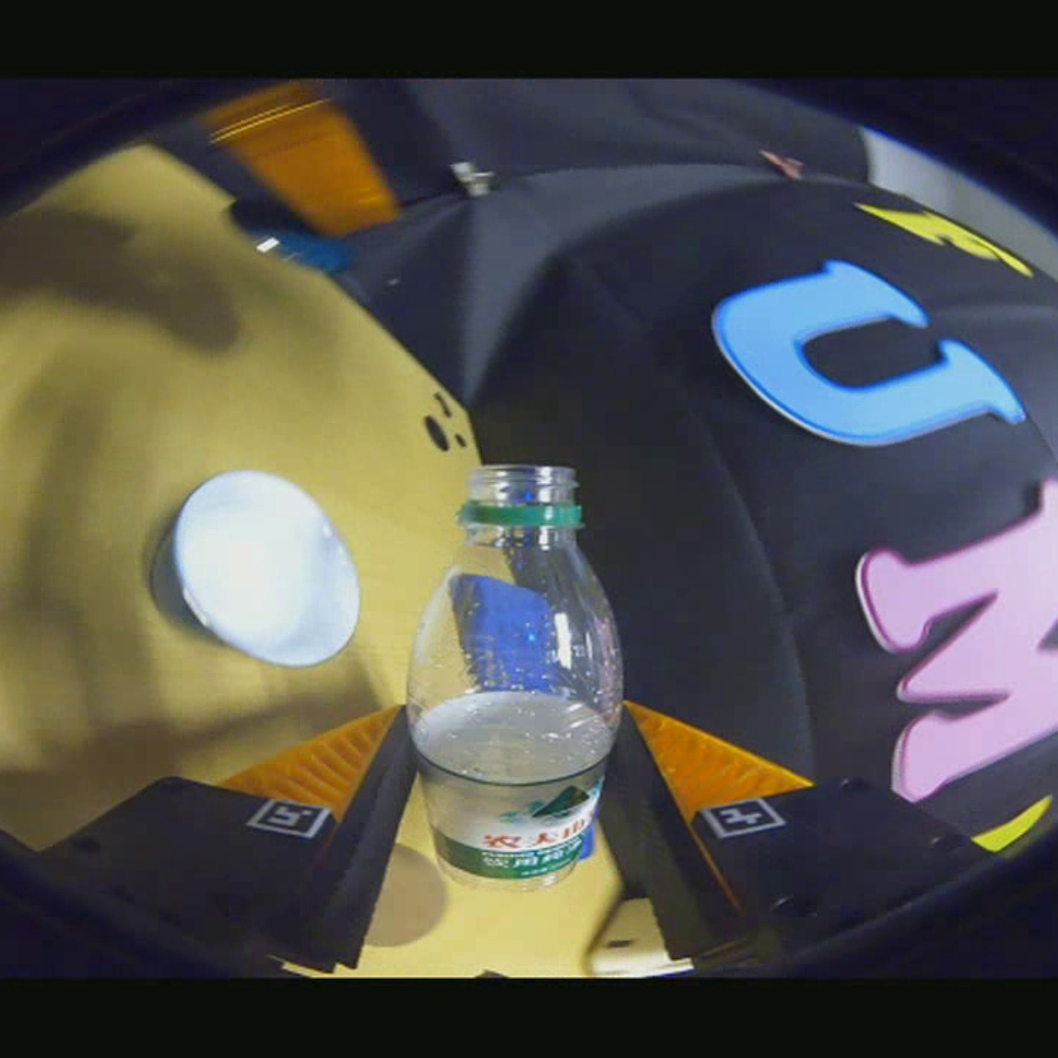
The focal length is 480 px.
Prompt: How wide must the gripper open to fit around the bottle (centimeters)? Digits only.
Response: 5.6

